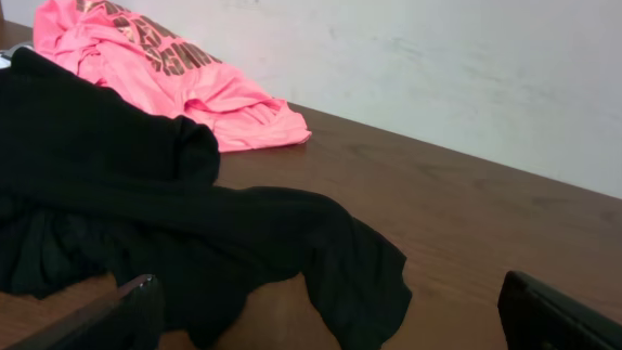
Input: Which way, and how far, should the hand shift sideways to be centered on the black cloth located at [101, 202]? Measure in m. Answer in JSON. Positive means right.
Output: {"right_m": -0.145}
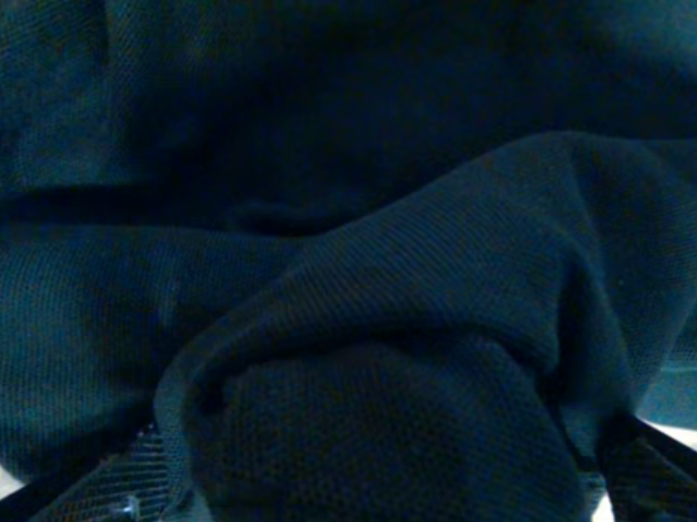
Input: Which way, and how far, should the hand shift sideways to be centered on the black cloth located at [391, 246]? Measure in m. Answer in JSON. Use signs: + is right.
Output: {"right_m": 0.003}
